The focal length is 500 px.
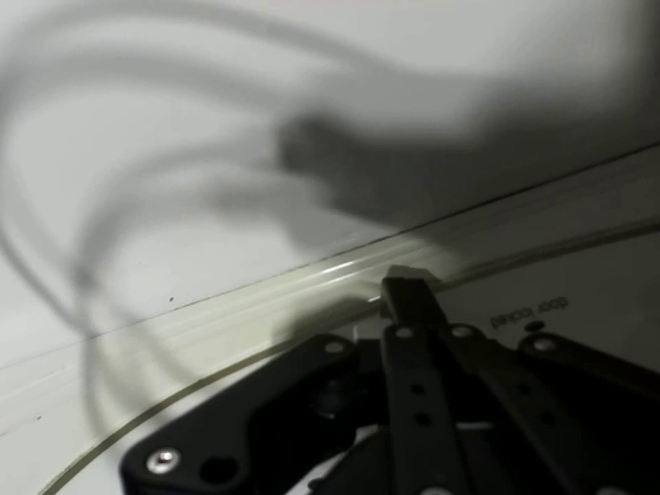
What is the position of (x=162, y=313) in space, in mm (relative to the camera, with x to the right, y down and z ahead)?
(-71, 28, 210)

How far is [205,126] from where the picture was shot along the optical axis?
0.161 metres

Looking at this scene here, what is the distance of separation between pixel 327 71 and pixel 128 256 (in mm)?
102

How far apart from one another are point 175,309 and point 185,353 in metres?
0.021

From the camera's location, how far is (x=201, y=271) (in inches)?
7.80

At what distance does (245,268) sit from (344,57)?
0.293ft

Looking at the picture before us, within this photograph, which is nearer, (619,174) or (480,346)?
(480,346)

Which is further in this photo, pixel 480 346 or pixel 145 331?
pixel 145 331

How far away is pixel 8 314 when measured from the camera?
0.202m

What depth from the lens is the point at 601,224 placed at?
179 millimetres

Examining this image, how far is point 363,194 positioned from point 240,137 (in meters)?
0.049

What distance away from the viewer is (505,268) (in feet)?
0.593

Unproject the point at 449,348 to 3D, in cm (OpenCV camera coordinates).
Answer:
(2.9, 2.4, 12.1)

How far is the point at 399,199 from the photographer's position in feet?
0.610

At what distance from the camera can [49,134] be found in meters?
0.158

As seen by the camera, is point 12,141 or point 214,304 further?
point 214,304

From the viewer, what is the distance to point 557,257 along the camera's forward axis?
178 mm

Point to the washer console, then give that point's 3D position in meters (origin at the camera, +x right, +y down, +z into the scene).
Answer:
[623, 296], at (0.094, 0.016, 0.165)
